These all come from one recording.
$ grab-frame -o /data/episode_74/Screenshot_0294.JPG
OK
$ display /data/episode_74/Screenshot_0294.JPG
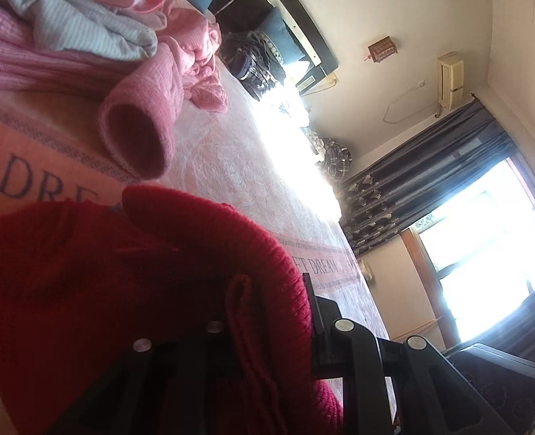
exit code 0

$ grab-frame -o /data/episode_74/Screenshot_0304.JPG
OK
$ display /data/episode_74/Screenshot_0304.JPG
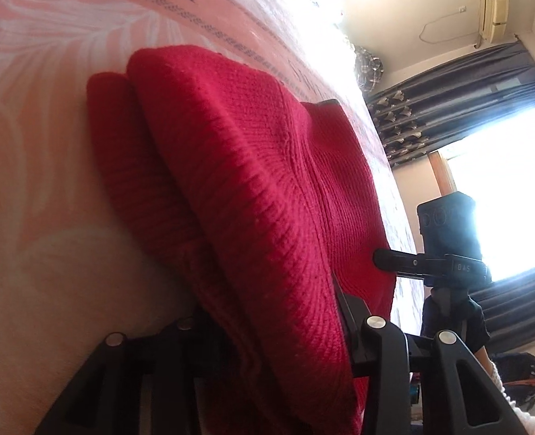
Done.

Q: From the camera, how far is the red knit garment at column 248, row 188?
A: About 68 millimeters.
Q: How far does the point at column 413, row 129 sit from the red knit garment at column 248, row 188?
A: About 2808 millimeters.
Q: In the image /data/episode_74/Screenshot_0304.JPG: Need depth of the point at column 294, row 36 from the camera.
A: About 416 millimeters.
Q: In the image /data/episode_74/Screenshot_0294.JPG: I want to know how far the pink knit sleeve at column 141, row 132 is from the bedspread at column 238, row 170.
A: About 298 millimeters.
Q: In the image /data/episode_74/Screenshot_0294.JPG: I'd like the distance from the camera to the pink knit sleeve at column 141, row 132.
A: About 224 millimeters.
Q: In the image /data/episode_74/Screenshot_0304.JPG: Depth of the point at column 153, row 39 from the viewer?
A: About 115 millimeters.
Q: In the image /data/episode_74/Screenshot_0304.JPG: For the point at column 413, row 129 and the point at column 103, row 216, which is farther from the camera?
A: The point at column 413, row 129.
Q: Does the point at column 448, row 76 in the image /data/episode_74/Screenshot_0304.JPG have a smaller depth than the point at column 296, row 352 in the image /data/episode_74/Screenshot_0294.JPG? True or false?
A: False.
